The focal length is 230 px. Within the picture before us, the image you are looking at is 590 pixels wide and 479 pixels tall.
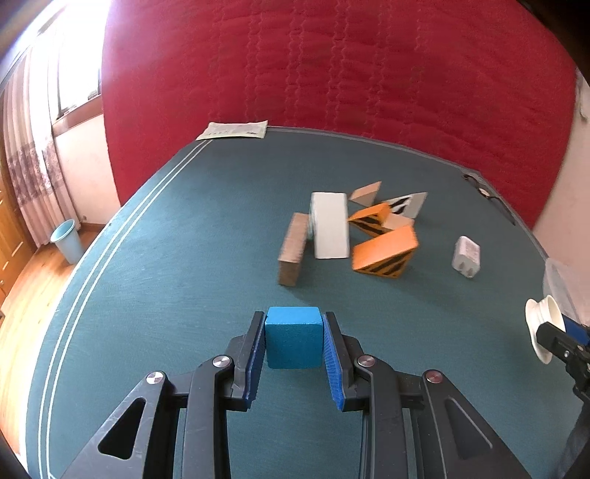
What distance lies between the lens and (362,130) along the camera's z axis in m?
0.49

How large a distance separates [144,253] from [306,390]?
18.8cm

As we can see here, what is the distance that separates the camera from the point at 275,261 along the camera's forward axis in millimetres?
195

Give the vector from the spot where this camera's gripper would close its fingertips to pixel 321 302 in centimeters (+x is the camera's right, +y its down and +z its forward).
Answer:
(1.9, -0.2, 3.9)

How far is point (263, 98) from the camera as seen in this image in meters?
0.45

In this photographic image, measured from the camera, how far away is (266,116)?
0.48 metres

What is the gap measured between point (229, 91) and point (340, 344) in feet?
1.97

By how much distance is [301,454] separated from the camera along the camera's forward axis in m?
0.09

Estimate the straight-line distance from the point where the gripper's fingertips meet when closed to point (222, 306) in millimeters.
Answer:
62

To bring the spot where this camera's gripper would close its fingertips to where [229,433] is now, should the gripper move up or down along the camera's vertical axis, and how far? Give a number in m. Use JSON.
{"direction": "down", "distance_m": 0.066}

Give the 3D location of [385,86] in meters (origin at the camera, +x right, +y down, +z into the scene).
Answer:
(0.218, -0.421, 0.404)

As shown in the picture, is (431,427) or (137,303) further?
(137,303)

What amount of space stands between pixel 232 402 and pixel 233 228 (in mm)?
181

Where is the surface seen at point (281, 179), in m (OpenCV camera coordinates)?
(-0.020, -0.109, 0.297)

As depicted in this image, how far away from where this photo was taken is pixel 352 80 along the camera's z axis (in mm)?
407

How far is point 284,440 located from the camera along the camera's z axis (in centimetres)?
10.0

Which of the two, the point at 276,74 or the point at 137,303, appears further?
the point at 276,74

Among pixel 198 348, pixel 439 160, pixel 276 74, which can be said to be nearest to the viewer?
pixel 198 348

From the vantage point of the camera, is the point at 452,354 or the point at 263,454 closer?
the point at 263,454

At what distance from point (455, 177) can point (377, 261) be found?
426 millimetres

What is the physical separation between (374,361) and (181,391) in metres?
0.07

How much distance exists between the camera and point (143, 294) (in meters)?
0.16

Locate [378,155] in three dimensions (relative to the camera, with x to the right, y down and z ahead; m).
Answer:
(0.166, -0.210, 0.407)

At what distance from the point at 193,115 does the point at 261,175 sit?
390mm

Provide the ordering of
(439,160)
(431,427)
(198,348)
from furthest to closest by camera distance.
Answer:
1. (439,160)
2. (198,348)
3. (431,427)

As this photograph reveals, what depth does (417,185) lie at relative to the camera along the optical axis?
33.6cm

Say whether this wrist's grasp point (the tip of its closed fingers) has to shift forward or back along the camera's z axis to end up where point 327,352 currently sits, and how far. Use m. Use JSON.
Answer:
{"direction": "back", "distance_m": 0.036}
